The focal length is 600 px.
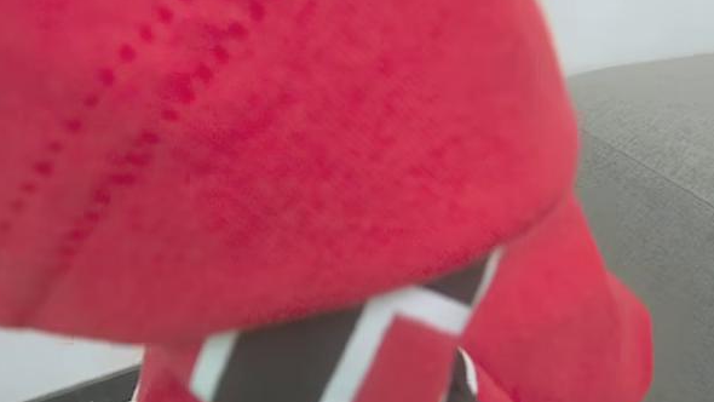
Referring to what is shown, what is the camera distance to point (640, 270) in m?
0.45

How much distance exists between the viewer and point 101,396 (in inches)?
22.16

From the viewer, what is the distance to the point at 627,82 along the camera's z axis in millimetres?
541

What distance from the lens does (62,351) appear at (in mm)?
520

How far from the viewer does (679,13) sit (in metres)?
0.69

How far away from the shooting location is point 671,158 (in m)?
0.45

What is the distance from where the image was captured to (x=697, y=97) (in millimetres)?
513

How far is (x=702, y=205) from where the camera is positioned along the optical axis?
0.42 metres

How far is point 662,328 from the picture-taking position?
0.43 m
